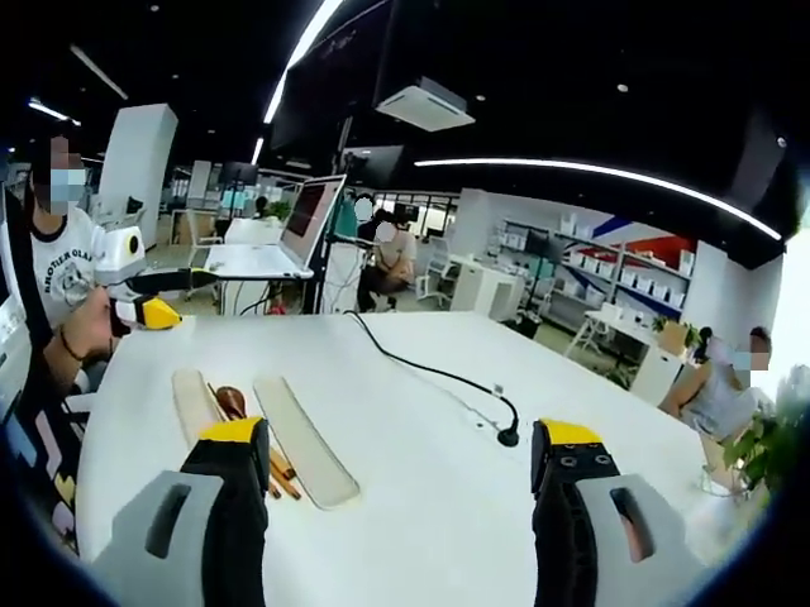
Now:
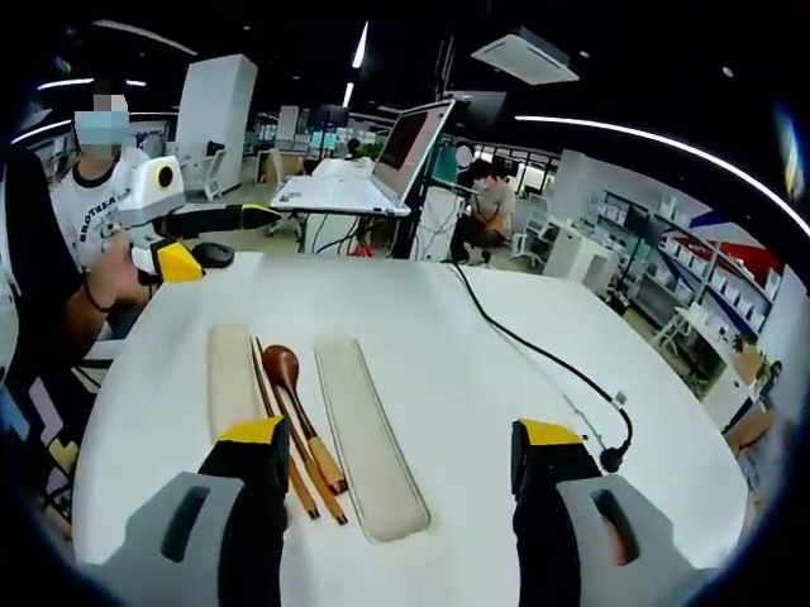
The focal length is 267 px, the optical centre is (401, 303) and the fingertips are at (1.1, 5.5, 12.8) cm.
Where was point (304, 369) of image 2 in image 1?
[248, 402]
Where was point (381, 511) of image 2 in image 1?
[324, 487]
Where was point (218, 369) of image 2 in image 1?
[183, 406]
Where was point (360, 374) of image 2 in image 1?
[290, 401]
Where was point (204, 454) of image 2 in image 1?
[185, 456]
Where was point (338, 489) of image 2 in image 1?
[289, 475]
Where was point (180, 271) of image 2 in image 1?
[162, 320]
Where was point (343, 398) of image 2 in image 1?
[281, 418]
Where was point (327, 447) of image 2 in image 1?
[274, 448]
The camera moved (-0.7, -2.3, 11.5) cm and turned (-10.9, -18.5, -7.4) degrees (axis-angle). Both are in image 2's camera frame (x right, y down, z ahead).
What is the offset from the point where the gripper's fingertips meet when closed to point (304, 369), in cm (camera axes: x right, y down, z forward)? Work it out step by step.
In image 1: (248, 402)
Lens distortion: too large to triangulate
Estimated depth ≈ 27.3 cm
Right of the camera ≈ -10.7 cm
Down from the camera ≈ 7.3 cm
Offset = (right, down, depth) − fingertips = (-10.7, 7.3, 27.3) − (1.1, 5.5, 12.8) = (-11.8, 1.8, 14.5) cm
Between the fingers? no
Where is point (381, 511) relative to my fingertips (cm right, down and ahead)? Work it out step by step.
In image 1: (324, 487)
Lens distortion: too large to triangulate
Estimated depth ≈ 16.3 cm
Right of the camera ≈ -1.6 cm
Down from the camera ≈ 16.4 cm
Offset = (right, down, depth) − fingertips = (-1.6, 16.4, 16.3) − (1.1, 5.5, 12.8) = (-2.7, 10.9, 3.5) cm
Between the fingers? no
